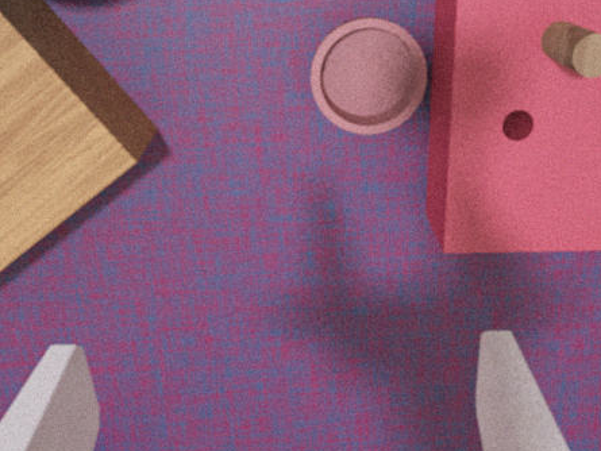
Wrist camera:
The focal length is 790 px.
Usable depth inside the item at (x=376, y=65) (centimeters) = 1.7
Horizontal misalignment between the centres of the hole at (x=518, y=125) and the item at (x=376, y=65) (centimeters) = 7.0
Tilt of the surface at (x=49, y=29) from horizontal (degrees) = 90
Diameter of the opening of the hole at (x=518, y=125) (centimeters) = 1.5
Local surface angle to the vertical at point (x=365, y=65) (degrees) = 90
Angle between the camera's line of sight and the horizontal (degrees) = 69
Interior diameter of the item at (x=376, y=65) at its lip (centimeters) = 5.0
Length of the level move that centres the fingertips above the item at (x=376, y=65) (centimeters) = 4.2
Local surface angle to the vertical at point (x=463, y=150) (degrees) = 90
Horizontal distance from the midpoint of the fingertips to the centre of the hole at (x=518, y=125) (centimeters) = 11.2
